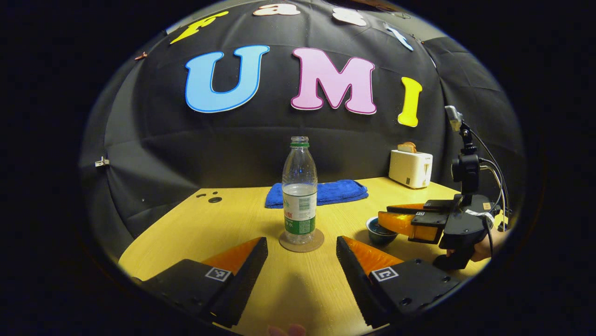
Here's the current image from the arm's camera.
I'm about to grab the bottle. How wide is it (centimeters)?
around 5.2 cm
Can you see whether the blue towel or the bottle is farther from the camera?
the blue towel
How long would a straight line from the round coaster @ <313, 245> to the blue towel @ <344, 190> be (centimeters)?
around 26.9 cm
